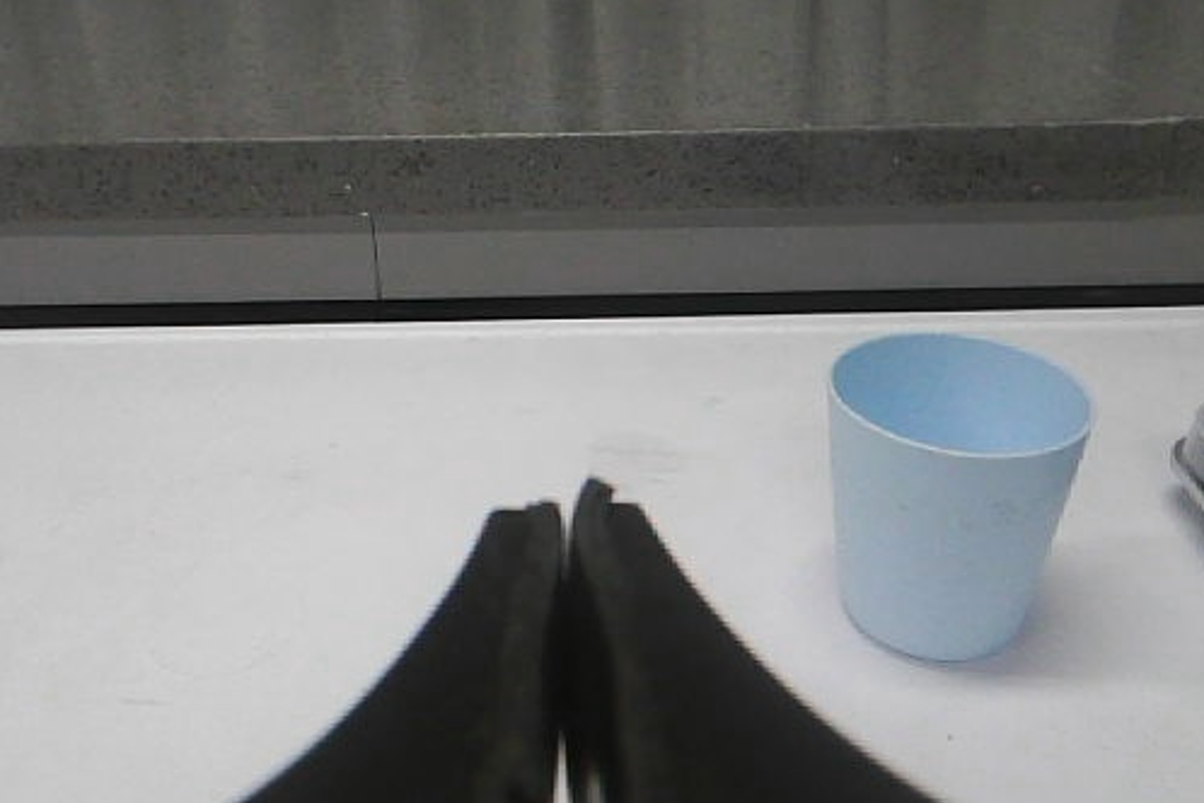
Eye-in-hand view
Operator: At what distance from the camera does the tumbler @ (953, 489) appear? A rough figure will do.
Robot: The tumbler @ (953, 489) sits about 33 cm away.
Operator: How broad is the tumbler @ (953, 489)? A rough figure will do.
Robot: It measures about 7 cm.
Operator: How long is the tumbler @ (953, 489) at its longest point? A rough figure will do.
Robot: Around 10 cm, longest side.
